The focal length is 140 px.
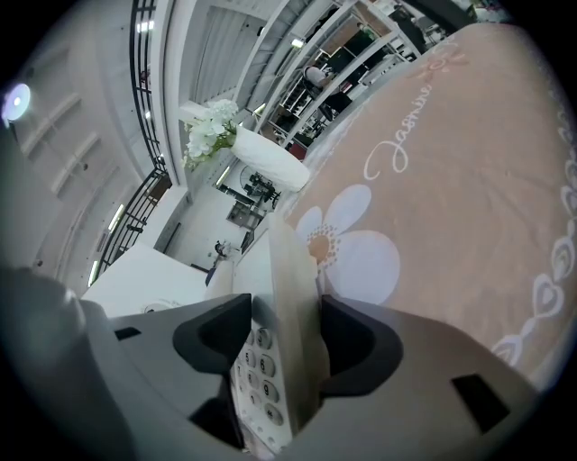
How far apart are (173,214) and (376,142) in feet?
13.78

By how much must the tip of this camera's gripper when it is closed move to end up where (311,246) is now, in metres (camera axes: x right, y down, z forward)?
(0.039, -0.030, 0.063)

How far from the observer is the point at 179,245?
360.0cm

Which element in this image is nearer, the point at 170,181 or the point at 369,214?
the point at 369,214

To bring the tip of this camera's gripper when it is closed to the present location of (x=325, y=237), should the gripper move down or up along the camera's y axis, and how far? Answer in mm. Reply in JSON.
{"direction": "up", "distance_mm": 43}

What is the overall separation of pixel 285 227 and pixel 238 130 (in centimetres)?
24.2

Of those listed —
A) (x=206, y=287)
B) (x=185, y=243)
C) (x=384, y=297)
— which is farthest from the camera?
(x=185, y=243)

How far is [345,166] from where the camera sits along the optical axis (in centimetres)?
18.1

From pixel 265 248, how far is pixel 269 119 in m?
2.29

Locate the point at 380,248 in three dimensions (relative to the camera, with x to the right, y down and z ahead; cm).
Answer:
(7.2, 1.6, 9.2)

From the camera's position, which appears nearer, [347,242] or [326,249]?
[347,242]

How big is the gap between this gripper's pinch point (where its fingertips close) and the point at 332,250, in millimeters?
69

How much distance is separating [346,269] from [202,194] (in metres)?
5.33

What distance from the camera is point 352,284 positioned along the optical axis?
0.323 ft

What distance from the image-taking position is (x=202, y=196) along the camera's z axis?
4.29 metres

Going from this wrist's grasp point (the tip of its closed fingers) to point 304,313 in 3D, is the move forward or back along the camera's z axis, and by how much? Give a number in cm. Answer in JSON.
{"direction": "back", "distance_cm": 2.5}

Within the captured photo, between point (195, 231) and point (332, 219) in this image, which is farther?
point (195, 231)

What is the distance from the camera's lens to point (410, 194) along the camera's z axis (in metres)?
0.08

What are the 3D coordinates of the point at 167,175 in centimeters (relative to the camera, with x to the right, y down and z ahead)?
(-344.3, -154.9, 300.4)

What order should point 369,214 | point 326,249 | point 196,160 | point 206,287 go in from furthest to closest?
point 206,287
point 196,160
point 326,249
point 369,214

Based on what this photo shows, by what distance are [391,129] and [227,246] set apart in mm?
3757

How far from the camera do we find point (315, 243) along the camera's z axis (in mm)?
167

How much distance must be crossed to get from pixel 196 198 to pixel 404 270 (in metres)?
5.32

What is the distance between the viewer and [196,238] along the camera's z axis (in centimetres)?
394.6

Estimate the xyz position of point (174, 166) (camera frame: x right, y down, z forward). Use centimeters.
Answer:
(-251.8, -140.9, 236.6)

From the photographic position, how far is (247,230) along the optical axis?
16.015ft

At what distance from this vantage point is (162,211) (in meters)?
2.69
